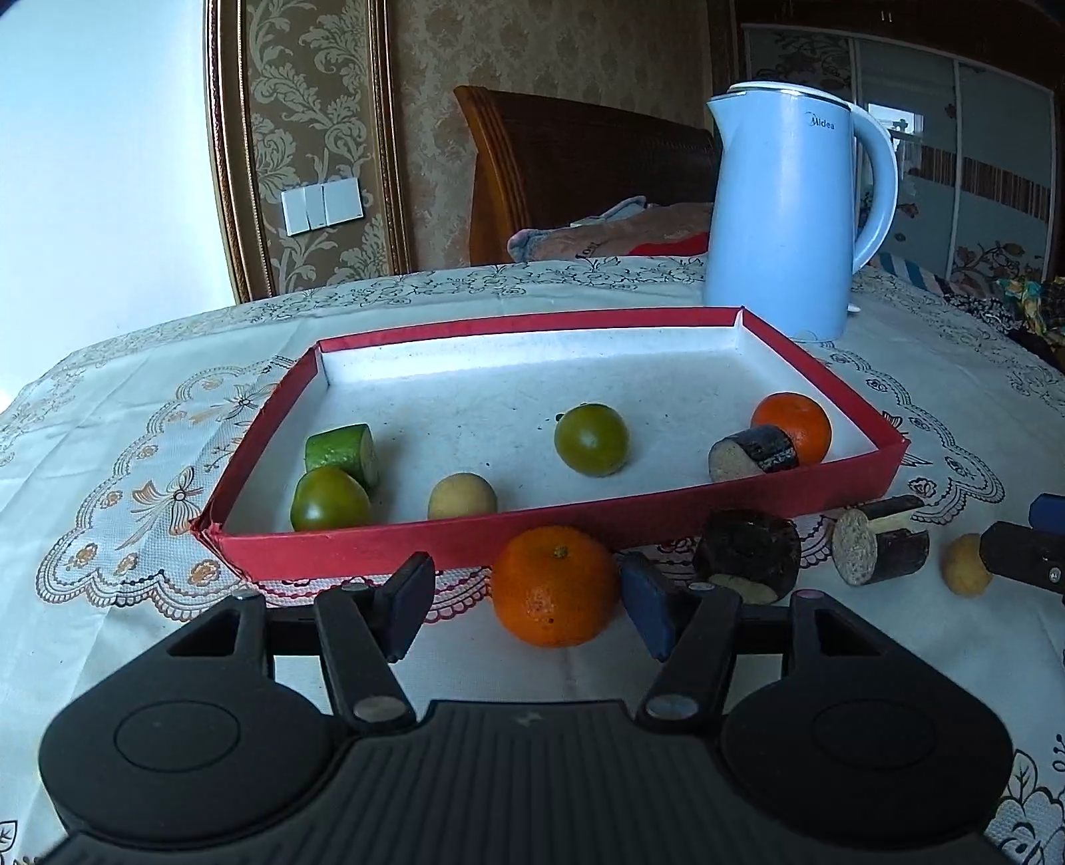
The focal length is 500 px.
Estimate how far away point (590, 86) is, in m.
1.403
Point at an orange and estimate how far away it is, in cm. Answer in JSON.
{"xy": [554, 587], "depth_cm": 14.5}
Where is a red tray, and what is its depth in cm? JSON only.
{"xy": [373, 549], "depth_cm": 17.5}
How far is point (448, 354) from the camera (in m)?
0.334
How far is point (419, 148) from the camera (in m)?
1.018
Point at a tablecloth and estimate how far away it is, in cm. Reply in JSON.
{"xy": [134, 426], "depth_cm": 30.8}
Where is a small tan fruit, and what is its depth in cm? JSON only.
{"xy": [461, 496], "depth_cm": 19.3}
